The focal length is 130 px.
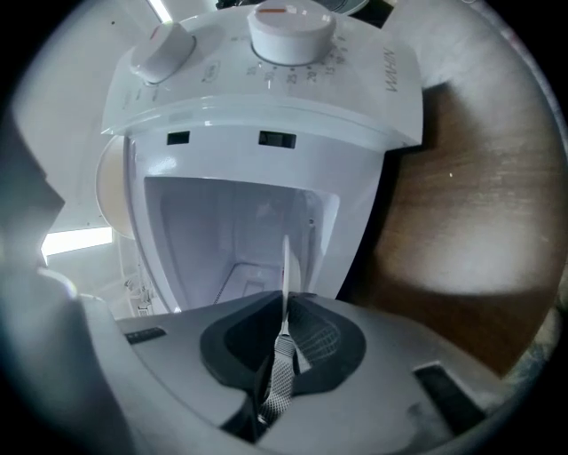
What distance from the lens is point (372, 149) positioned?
0.08 meters

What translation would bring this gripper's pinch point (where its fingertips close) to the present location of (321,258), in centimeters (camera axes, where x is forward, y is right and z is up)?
(1.1, 4.0, 2.2)

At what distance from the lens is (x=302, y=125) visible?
0.07 metres

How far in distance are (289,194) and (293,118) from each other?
0.27 meters

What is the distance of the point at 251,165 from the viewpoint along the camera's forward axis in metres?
0.09

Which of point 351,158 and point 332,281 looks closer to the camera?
point 351,158

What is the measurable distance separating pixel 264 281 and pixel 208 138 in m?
0.38

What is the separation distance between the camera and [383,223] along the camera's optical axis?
0.333ft

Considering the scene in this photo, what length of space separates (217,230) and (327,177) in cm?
26.6

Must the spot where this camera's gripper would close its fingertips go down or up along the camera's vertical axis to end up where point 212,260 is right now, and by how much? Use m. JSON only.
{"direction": "down", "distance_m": 0.026}

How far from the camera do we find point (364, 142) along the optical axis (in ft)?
0.25

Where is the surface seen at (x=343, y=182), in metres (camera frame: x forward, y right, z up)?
(0.090, 0.042, 0.030)

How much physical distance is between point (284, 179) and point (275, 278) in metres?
0.35

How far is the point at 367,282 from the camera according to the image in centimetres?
11.0

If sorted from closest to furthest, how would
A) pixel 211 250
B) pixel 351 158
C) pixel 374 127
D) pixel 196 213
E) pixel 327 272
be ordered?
pixel 374 127 → pixel 351 158 → pixel 327 272 → pixel 196 213 → pixel 211 250

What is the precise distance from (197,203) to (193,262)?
0.310ft

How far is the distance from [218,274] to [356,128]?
0.35m

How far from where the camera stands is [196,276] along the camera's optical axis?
195 mm

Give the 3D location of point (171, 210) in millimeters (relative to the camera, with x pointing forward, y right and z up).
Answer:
(129, -132, 16)

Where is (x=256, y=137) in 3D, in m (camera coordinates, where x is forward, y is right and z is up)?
(0.079, -0.019, 0.058)

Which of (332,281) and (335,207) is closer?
(335,207)

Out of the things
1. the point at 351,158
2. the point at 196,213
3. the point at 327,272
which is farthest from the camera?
the point at 196,213

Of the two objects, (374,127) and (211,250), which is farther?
(211,250)

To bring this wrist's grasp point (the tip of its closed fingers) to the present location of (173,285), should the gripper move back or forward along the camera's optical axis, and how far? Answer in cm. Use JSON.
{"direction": "forward", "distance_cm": 3.2}

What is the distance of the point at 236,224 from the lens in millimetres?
364

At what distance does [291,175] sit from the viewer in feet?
0.29

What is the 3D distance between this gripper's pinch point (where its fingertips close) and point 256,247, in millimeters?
301
